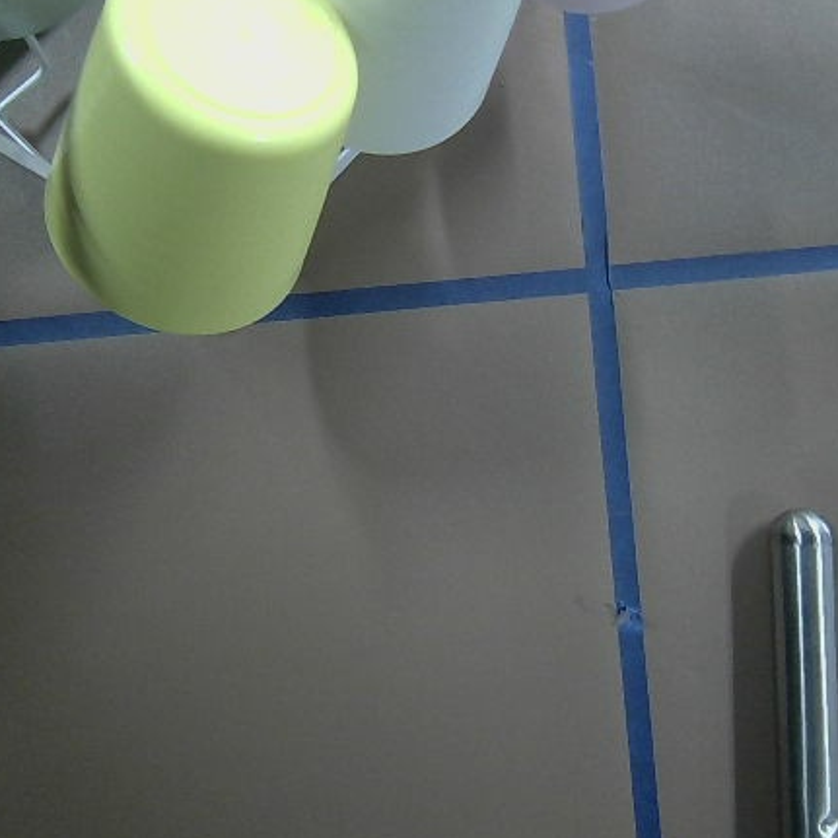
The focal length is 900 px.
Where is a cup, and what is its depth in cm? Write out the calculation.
Pixel: (212, 107)
Edge pixels: (74, 101), (329, 179)
Apparent span = sqrt((329 - 74)^2 + (179 - 101)^2) = 267 px
Actual span ≈ 6.1 cm
Depth = focal length * actual span / apparent span = 900 * 6.1 / 267 = 20.6 cm
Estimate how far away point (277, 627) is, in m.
0.353
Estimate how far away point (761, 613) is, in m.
0.360
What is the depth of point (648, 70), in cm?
35.1
